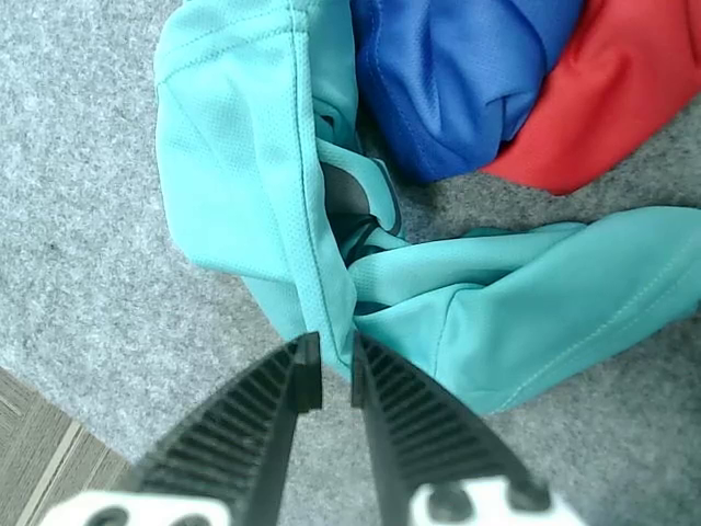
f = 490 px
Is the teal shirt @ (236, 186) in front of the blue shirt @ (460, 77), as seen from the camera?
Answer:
nope
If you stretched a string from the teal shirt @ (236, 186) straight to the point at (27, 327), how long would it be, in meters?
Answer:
0.175 m
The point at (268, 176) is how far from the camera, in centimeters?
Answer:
16.2 cm
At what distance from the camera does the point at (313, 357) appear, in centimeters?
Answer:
12.2 cm
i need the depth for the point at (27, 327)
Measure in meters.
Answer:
0.274 m
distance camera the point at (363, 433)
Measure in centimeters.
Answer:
23.5 cm
